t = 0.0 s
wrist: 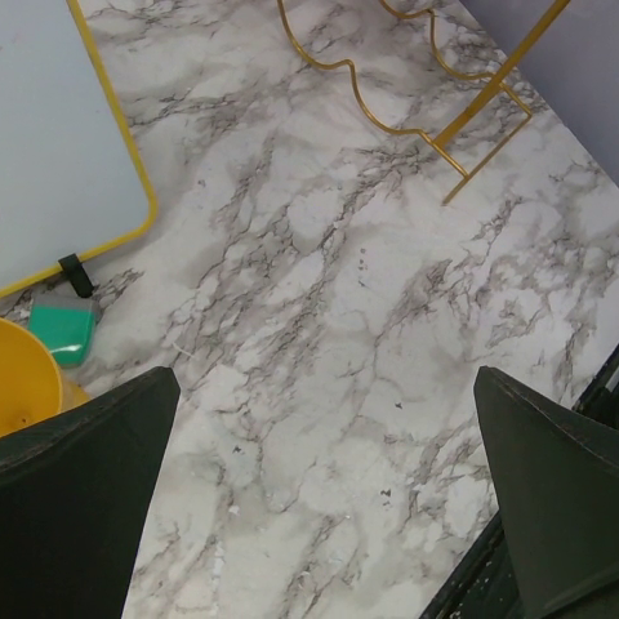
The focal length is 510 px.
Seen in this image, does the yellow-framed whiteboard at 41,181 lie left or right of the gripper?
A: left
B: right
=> A
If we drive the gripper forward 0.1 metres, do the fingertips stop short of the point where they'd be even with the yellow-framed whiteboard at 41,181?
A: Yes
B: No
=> A
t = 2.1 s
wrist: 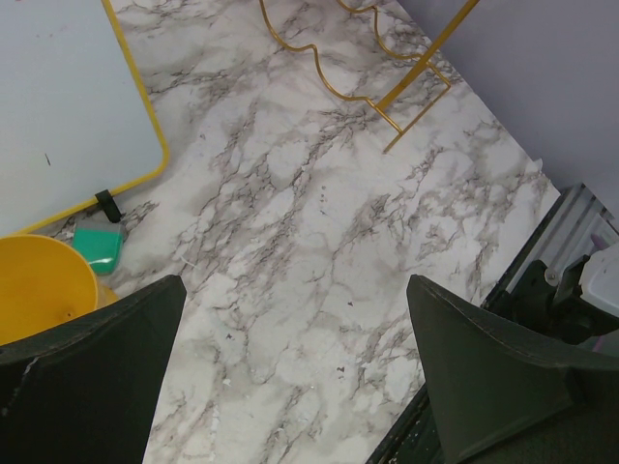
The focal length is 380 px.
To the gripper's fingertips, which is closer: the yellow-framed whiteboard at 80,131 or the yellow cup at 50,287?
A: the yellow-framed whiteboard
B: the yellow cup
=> B
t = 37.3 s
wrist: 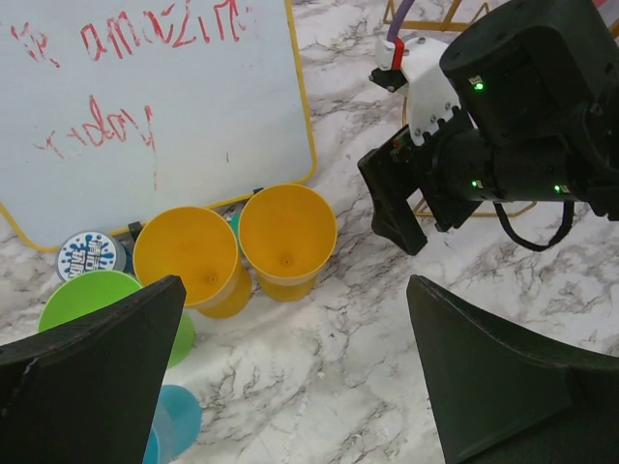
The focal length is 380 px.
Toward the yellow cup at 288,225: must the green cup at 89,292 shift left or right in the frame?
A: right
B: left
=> A
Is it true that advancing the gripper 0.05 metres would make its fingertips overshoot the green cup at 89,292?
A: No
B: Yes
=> A
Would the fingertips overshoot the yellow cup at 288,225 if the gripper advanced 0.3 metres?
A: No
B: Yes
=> B
